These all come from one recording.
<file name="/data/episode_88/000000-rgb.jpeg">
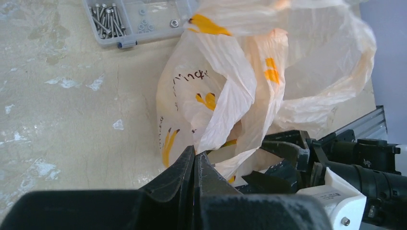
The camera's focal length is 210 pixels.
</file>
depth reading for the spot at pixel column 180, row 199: 0.069m
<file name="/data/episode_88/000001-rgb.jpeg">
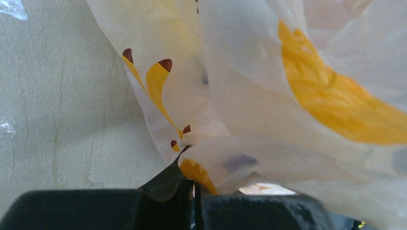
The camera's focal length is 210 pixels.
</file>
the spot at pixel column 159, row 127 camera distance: 0.185m
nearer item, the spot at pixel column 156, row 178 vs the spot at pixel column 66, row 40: The spot at pixel column 156, row 178
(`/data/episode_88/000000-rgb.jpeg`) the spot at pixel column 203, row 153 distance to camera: 0.129m
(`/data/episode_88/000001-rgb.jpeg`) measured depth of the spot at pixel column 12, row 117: 0.135m
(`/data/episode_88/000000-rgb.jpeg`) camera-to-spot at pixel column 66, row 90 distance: 0.293m
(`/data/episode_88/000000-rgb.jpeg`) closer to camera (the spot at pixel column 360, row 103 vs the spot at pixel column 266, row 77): The spot at pixel column 266, row 77
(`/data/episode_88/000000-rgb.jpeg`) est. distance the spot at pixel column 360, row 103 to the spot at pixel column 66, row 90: 0.764m
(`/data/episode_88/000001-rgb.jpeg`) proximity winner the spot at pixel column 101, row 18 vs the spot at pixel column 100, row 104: The spot at pixel column 101, row 18
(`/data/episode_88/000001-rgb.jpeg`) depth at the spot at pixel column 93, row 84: 0.153m
